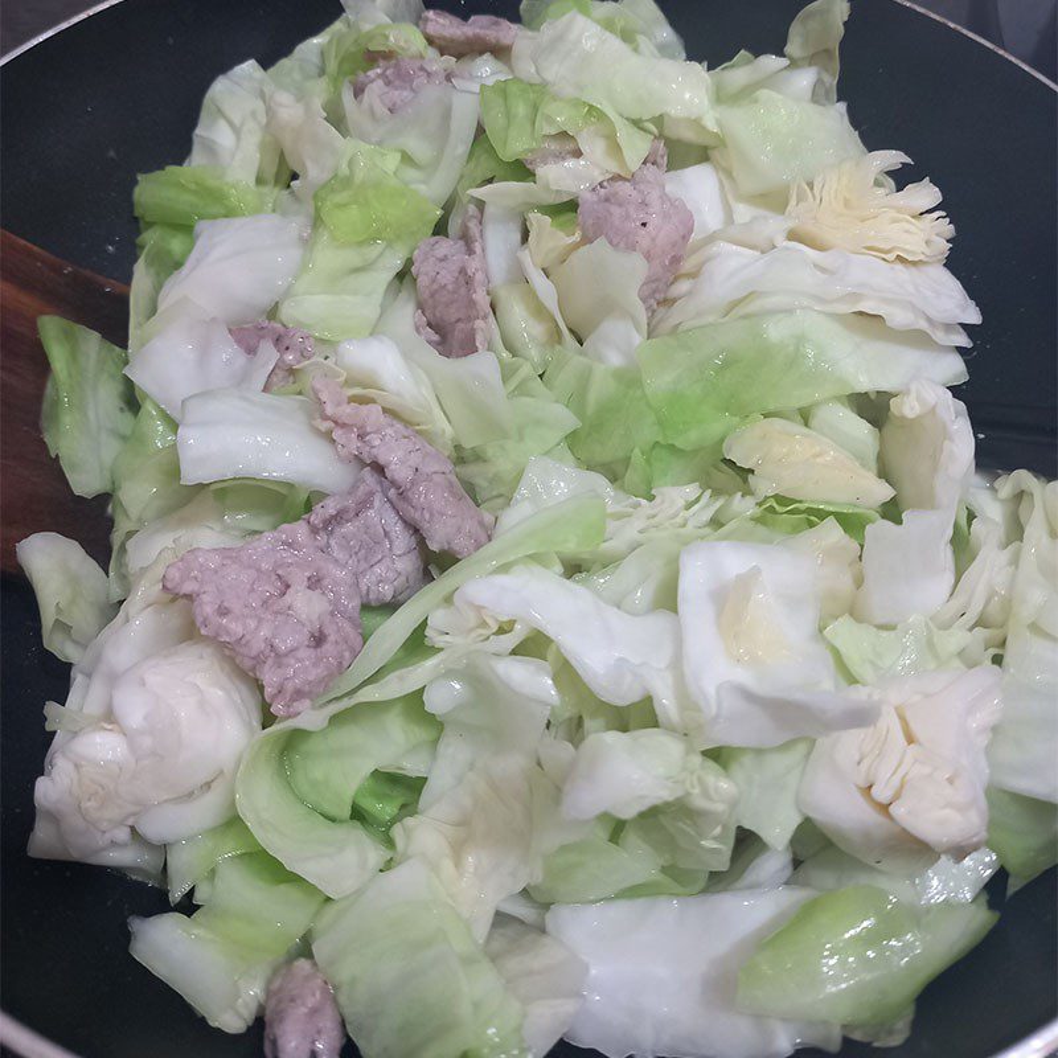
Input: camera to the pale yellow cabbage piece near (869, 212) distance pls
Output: ~16.5 inches
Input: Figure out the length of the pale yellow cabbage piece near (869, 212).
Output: ~1.8 inches
